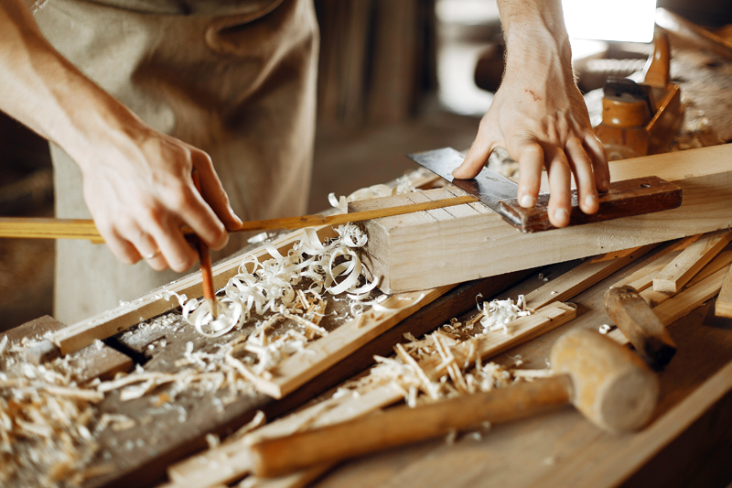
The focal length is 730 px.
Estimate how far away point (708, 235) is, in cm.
75.8
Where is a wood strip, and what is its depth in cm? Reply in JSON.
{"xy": [158, 301], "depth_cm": 65.6}
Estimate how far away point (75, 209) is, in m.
0.921
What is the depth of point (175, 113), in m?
0.925
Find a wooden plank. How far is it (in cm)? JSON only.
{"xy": [355, 407], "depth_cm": 54.0}
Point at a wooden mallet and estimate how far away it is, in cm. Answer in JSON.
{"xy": [575, 382], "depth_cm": 51.4}
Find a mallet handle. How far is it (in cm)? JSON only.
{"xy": [407, 427], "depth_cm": 49.1}
